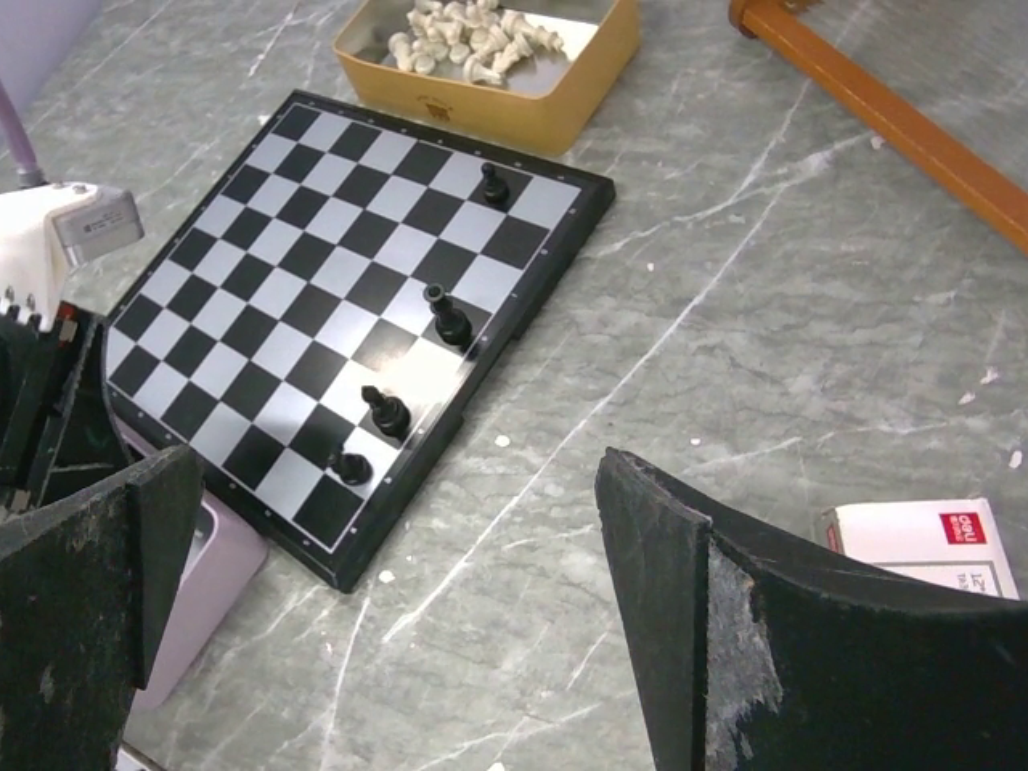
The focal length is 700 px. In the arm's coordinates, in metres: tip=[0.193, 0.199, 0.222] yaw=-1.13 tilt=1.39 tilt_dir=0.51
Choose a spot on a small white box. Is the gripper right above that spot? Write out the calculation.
Small white box: pixel (929, 538)
Going straight down, the gripper lands at: (564, 630)
Error right in the image ≈ 0.147 m
Error up in the image ≈ 0.020 m
Image right, in the arm's axes = (cos(yaw), sin(yaw)) = (cos(-1.13), sin(-1.13)) = (0.427, -0.904)
Image up, in the arm's axes = (-sin(yaw), cos(yaw)) = (0.904, 0.427)
Move = error right · image right + error up · image up = 0.147 · (0.427, -0.904) + 0.020 · (0.904, 0.427) = (0.081, -0.124) m
Goal = tip + move = (0.193, 0.199) + (0.081, -0.124) = (0.274, 0.075) m
Length of the move = √(0.081² + (-0.124)²) = 0.148 m
Lined up (within 0.02 m)? 0.148 ≥ 0.02, so no
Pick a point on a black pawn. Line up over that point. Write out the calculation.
Black pawn: pixel (452, 320)
Going straight down, the gripper lands at: (564, 630)
Error right in the image ≈ -0.043 m
Error up in the image ≈ 0.165 m
Image right, in the arm's axes = (cos(yaw), sin(yaw)) = (cos(-1.13), sin(-1.13)) = (0.427, -0.904)
Image up, in the arm's axes = (-sin(yaw), cos(yaw)) = (0.904, 0.427)
Move = error right · image right + error up · image up = -0.043 · (0.427, -0.904) + 0.165 · (0.904, 0.427) = (0.131, 0.109) m
Goal = tip + move = (0.193, 0.199) + (0.131, 0.109) = (0.324, 0.308) m
Length of the move = √(0.131² + 0.109²) = 0.170 m
Lined up already (within 0.02 m)? 0.170 ≥ 0.02, so no
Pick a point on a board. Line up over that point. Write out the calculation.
Board: pixel (272, 317)
Going straight down, the gripper lands at: (564, 630)
Error right in the image ≈ -0.166 m
Error up in the image ≈ 0.199 m
Image right, in the arm's axes = (cos(yaw), sin(yaw)) = (cos(-1.13), sin(-1.13)) = (0.427, -0.904)
Image up, in the arm's axes = (-sin(yaw), cos(yaw)) = (0.904, 0.427)
Move = error right · image right + error up · image up = -0.166 · (0.427, -0.904) + 0.199 · (0.904, 0.427) = (0.109, 0.235) m
Goal = tip + move = (0.193, 0.199) + (0.109, 0.235) = (0.302, 0.434) m
Length of the move = √(0.109² + 0.235²) = 0.259 m
Lined up already (within 0.02 m)? 0.259 ≥ 0.02, so no
